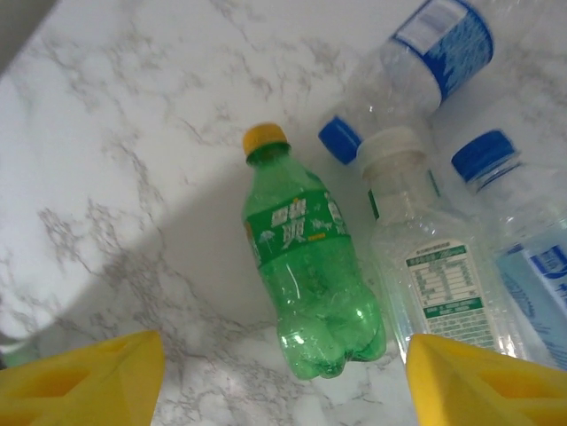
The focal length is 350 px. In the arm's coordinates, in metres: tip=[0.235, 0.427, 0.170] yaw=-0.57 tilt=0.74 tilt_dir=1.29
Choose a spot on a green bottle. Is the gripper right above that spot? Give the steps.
Green bottle: at (330, 319)
Spot straight below the gripper: (333, 333)
Offset right in the picture ~ -0.002 m
Offset up in the picture ~ 0.007 m
Picture right, in the arm's axes = (cos(yaw), sin(yaw)) = (cos(-0.57), sin(-0.57)) = (0.842, -0.540)
Picture up, in the arm's axes = (-sin(yaw), cos(yaw)) = (0.540, 0.842)
Move = offset right * picture right + offset up * picture up = -0.002 * (0.842, -0.540) + 0.007 * (0.540, 0.842) = (0.002, 0.007) m
New position = tip + move = (0.235, 0.427) + (0.002, 0.007) = (0.237, 0.434) m
Length of the move = sqrt(0.002**2 + 0.007**2) = 0.007 m
Lined up (within 0.02 m)? 0.007 < 0.02, so yes
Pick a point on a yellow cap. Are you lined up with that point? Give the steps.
Yellow cap: at (267, 133)
Spot straight below the gripper: (333, 333)
Offset right in the picture ~ -0.040 m
Offset up in the picture ~ 0.125 m
Picture right, in the arm's axes = (cos(yaw), sin(yaw)) = (cos(-0.57), sin(-0.57)) = (0.842, -0.540)
Picture up, in the arm's axes = (-sin(yaw), cos(yaw)) = (0.540, 0.842)
Move = offset right * picture right + offset up * picture up = -0.040 * (0.842, -0.540) + 0.125 * (0.540, 0.842) = (0.034, 0.127) m
New position = tip + move = (0.235, 0.427) + (0.034, 0.127) = (0.269, 0.554) m
Length of the move = sqrt(0.034**2 + 0.127**2) = 0.131 m
Lined up (within 0.02 m)? 0.131 >= 0.02, so no
